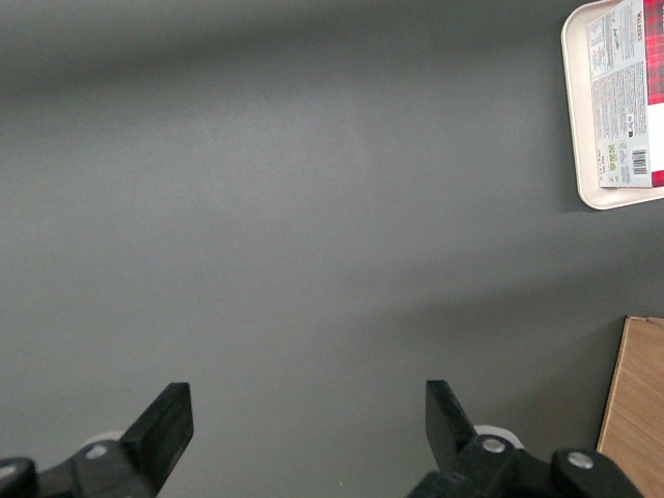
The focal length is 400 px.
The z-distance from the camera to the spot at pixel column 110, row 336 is 58.7 cm.
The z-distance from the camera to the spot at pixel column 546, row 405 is 58.7 cm.
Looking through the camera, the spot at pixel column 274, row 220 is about 55.4 cm away.
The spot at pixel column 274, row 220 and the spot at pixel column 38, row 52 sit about 37.4 cm from each other.
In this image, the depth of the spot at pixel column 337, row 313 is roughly 57.3 cm.
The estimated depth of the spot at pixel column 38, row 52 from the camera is 52.4 cm.
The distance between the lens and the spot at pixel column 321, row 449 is 61.1 cm.
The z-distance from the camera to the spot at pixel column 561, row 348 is 56.9 cm.
